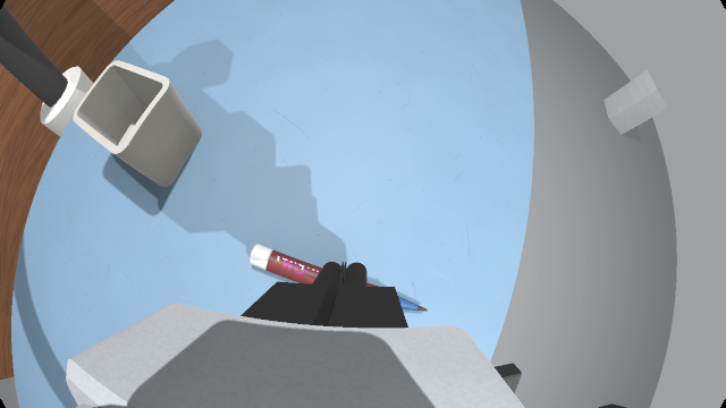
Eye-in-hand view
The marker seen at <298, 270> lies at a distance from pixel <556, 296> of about 1.31 meters.
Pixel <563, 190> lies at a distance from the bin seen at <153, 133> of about 1.56 meters.
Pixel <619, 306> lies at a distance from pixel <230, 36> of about 2.28 meters.
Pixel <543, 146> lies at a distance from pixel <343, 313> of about 1.50 meters.
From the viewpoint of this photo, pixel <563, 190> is 1.09 meters away.
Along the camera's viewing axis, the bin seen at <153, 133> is 0.12 meters out.
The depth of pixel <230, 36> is 0.21 meters.
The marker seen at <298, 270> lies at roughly 0.16 meters from the camera.
